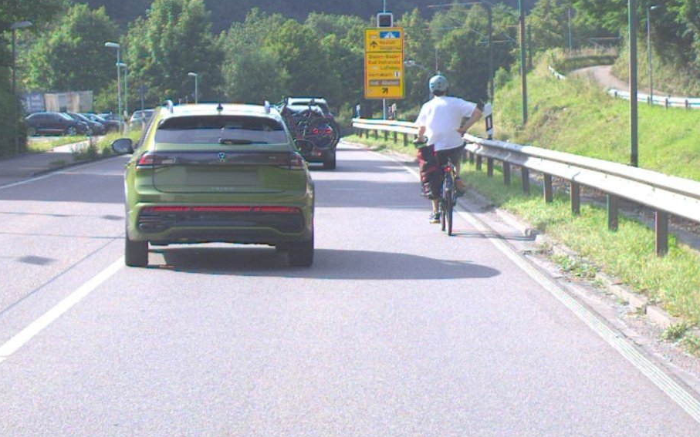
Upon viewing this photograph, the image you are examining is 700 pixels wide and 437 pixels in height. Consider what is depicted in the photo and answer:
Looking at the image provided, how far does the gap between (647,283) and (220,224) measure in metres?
3.96

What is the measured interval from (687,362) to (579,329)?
2.42 meters

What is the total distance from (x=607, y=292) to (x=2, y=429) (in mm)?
9685

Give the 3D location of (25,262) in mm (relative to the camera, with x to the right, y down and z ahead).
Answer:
(-2991, 400, 24450)

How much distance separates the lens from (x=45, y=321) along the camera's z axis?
17993 millimetres

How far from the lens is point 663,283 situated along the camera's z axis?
1996 cm

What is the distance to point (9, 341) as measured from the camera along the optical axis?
16711 millimetres

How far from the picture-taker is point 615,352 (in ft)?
52.9

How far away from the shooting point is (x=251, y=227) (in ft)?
74.5

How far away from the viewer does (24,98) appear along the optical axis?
6414 cm

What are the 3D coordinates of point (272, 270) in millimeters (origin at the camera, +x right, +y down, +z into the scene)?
(-697, 457, 23726)

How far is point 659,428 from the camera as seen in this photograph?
12.4 metres

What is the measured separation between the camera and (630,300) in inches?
799

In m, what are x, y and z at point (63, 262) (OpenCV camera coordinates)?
(-2.64, 0.40, 24.40)

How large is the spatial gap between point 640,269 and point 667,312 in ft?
9.91

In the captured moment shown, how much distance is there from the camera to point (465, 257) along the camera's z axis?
84.4ft
